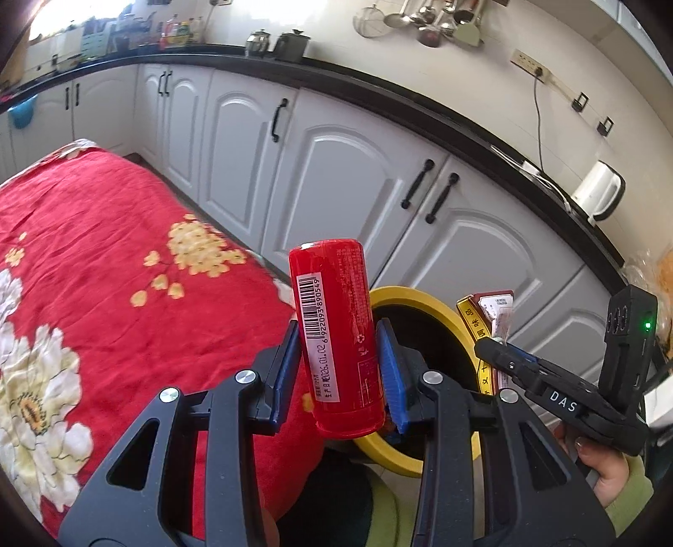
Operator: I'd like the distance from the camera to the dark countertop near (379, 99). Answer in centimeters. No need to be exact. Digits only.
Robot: 44
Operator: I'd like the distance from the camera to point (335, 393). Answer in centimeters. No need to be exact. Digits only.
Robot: 10
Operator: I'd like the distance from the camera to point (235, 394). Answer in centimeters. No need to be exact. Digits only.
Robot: 7
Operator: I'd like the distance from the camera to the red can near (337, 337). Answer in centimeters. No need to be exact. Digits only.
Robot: 10
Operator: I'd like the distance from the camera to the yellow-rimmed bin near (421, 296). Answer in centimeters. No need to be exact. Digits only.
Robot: 39
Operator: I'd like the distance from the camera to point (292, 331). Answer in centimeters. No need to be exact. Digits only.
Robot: 11
